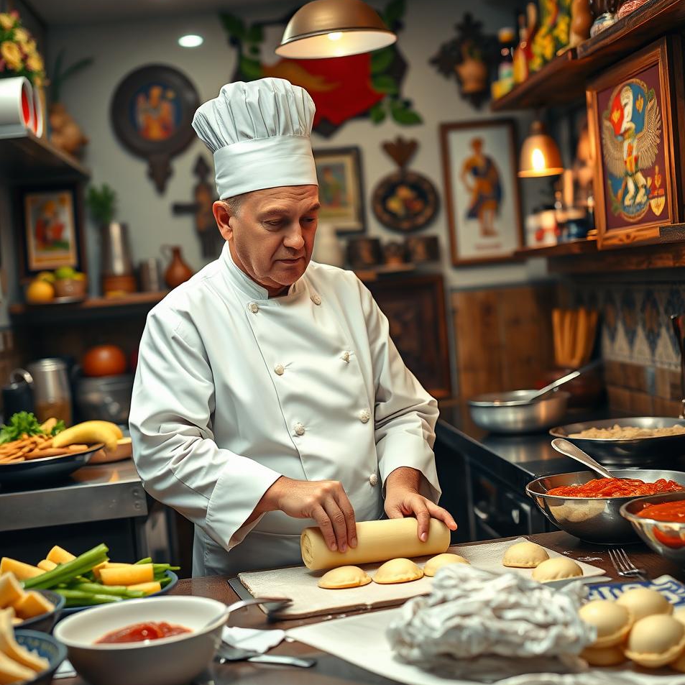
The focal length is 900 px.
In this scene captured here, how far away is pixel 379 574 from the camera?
1552 mm

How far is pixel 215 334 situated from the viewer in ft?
6.24

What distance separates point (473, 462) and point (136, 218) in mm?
2380

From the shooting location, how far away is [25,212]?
457 cm

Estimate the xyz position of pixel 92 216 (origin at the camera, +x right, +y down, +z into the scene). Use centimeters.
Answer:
(-129, -65, 465)

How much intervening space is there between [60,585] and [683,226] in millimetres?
1654

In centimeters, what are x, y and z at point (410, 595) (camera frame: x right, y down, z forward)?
(11, 40, 145)

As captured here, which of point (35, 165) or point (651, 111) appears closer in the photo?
point (651, 111)

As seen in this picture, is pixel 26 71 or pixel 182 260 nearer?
pixel 26 71

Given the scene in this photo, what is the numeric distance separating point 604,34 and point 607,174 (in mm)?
509

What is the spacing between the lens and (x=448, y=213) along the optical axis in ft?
15.7

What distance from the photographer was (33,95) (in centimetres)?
318

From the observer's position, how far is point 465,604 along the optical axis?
43.2 inches

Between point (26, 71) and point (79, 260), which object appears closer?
point (26, 71)

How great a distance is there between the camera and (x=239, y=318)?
1949 mm

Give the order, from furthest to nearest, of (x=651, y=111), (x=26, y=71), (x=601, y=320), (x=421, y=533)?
(x=601, y=320) > (x=26, y=71) > (x=651, y=111) > (x=421, y=533)

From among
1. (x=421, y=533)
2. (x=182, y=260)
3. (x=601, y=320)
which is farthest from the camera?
(x=182, y=260)

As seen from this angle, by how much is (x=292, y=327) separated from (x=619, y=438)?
1089mm

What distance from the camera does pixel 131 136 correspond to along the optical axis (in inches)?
183

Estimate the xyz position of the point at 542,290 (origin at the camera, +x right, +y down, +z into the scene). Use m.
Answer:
(1.05, -0.28, 4.76)

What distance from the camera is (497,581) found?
113 centimetres

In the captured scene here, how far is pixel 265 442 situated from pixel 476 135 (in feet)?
10.8

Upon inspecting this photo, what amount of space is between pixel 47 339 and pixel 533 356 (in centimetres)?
254
